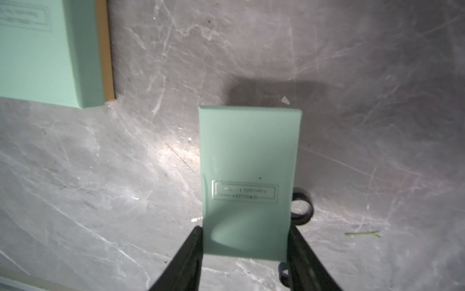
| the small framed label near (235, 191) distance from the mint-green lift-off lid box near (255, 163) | 18 millimetres |
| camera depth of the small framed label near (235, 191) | 84 millimetres |
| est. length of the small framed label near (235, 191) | 34 millimetres |
